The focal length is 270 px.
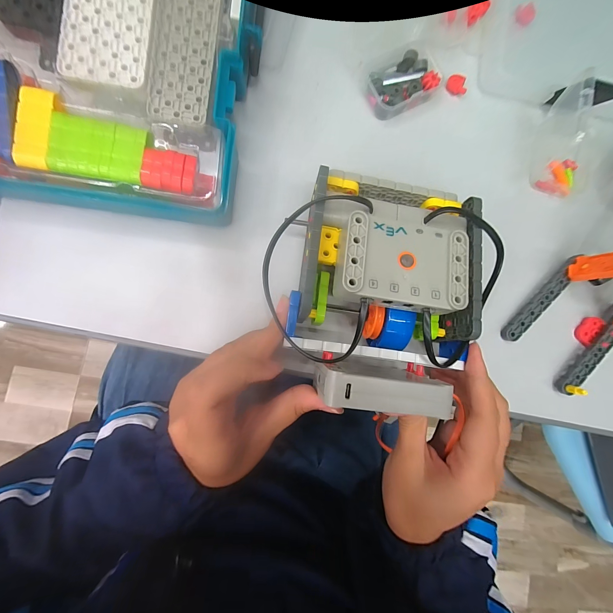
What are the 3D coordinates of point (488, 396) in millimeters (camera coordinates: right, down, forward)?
(114, 56, 171)

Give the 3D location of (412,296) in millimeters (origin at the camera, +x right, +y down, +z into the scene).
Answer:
(61, -6, 158)

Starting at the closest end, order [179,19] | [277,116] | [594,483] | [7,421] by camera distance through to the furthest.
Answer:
[179,19], [277,116], [594,483], [7,421]

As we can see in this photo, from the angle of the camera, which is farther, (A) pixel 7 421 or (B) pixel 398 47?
(A) pixel 7 421

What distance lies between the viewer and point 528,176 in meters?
0.25

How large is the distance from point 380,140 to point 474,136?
90 millimetres

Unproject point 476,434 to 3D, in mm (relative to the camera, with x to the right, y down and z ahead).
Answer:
(104, 78, 166)

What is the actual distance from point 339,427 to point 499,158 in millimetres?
347

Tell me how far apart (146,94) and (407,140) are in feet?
0.68

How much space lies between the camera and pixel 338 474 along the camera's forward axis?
1.157 feet

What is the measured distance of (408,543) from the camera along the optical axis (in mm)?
194

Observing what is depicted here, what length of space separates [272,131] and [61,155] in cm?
14.7

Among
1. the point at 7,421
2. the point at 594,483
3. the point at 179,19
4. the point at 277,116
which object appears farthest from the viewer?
the point at 7,421

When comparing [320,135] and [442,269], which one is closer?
[442,269]

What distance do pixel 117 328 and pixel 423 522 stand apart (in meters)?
0.28

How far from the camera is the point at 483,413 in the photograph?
168mm

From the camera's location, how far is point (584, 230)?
0.26 m

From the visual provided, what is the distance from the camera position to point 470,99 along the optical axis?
25.0 centimetres

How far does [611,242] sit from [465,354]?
0.21 metres

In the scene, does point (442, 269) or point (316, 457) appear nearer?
point (442, 269)

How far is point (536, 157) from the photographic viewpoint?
251 mm

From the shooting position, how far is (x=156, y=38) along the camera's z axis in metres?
0.18

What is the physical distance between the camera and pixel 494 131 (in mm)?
251
